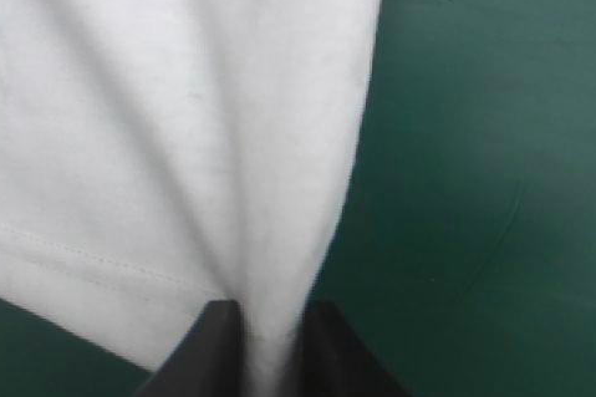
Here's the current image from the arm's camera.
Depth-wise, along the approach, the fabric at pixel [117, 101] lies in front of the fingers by 60 millimetres.
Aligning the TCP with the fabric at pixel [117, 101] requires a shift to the left.
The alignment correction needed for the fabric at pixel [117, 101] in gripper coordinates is 41 millimetres to the left and 35 millimetres up.
